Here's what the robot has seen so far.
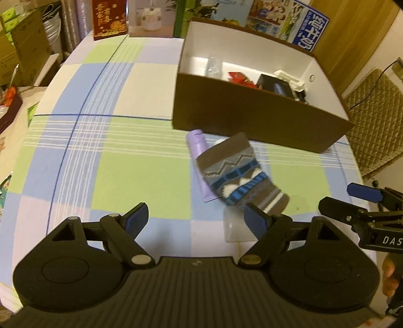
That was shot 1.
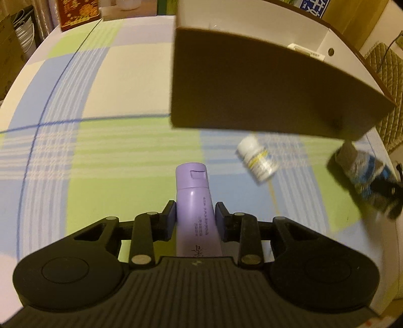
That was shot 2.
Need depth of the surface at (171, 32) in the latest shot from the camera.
Roughly 31.4 cm
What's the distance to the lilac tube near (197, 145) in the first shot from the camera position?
Roughly 29.1 cm
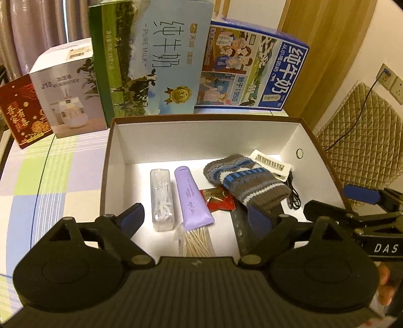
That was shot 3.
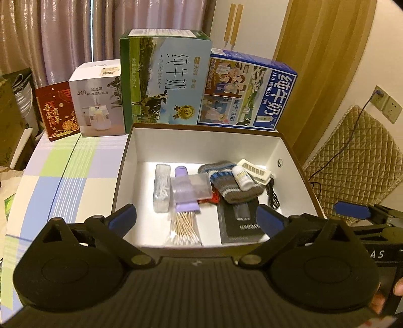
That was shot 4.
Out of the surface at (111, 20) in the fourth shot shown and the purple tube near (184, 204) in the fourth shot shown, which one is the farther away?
The surface at (111, 20) in the fourth shot shown
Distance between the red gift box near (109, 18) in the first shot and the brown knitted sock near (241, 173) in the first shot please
Roughly 54.7 cm
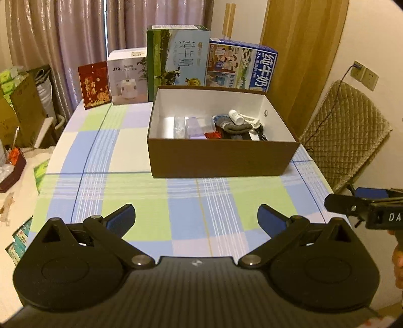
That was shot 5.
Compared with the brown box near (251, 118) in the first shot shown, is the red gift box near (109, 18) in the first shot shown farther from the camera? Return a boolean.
True
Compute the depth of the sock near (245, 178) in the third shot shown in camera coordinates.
Roughly 27.8 cm
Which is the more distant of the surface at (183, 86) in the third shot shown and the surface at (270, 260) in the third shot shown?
The surface at (183, 86) in the third shot shown
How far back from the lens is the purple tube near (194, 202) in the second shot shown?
Roughly 13.8 cm
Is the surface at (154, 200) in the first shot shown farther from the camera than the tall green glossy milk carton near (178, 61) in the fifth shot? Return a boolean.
False
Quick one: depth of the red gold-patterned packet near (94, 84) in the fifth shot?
Roughly 55.4 cm
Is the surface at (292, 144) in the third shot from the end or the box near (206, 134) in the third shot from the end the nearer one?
The box near (206, 134) in the third shot from the end
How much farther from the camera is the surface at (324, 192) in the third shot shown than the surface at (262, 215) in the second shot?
9.4 cm
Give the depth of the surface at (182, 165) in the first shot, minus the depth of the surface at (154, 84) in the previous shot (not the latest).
-11.2 cm
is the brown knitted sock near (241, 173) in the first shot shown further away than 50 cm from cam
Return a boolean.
False
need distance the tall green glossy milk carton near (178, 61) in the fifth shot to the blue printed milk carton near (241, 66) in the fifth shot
Roughly 24.9 cm
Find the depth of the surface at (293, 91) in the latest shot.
Roughly 87.7 cm
